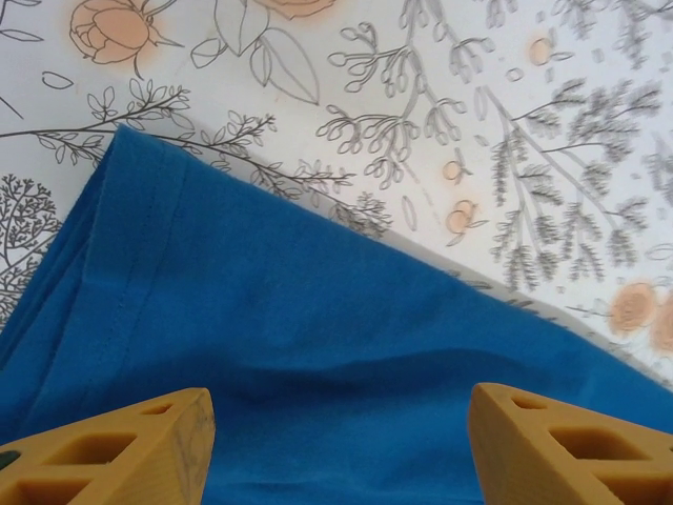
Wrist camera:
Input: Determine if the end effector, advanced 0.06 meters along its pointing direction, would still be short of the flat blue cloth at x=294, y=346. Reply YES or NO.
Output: NO
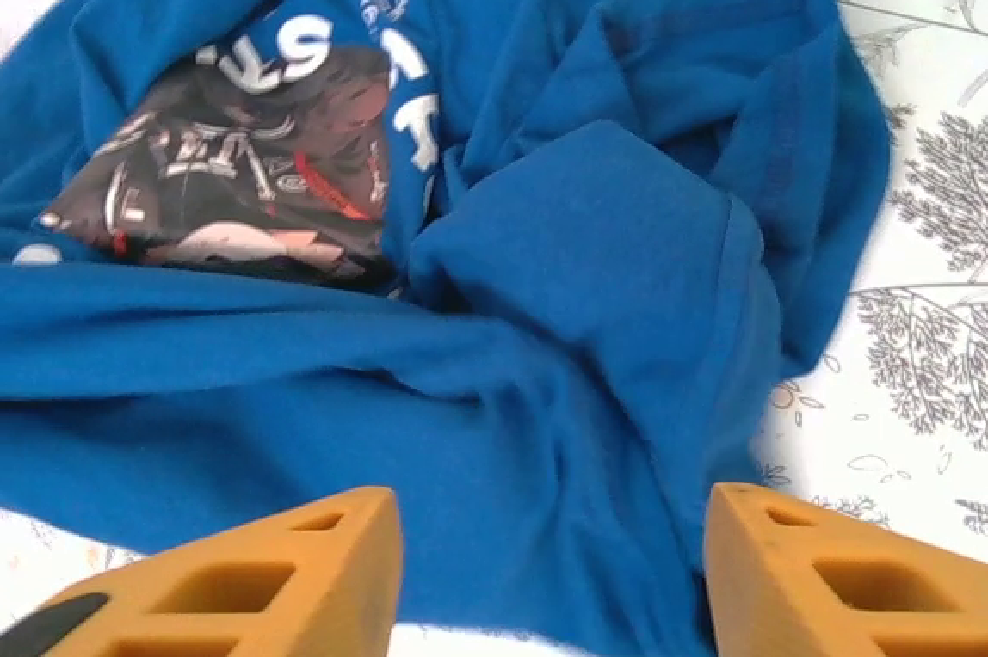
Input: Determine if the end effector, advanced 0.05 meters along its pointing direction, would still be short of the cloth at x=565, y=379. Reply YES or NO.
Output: YES
